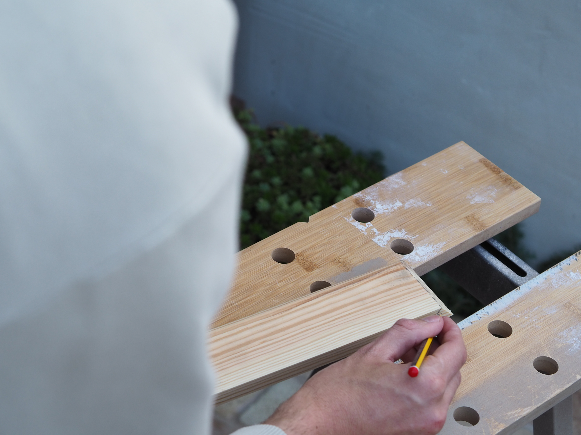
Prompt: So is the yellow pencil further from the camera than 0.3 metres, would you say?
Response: Yep

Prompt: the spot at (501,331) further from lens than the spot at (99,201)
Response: Yep

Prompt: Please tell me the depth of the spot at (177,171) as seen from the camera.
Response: Approx. 0.416 metres

